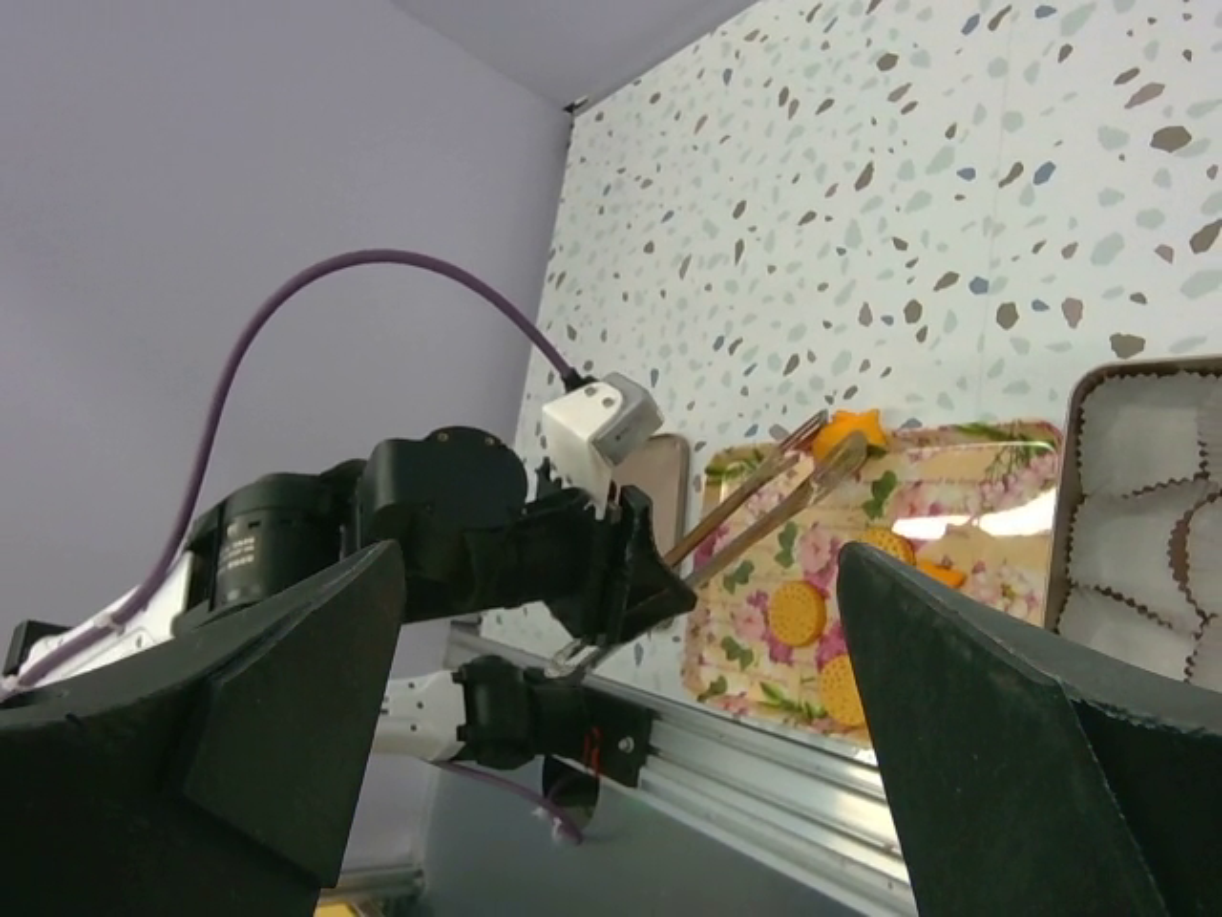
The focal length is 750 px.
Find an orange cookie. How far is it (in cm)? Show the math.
Position in the image: (795, 606)
Opposite edges: (797, 581), (797, 646)
Size in pixels = 646 - 581 = 65 px
Real size: about 4.7 cm
Distance = focal length * real size / size in pixels = 750 * 4.7 / 65 = 54.2 cm
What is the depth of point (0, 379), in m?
0.680
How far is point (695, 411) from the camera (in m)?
0.710
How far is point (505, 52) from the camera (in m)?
0.978
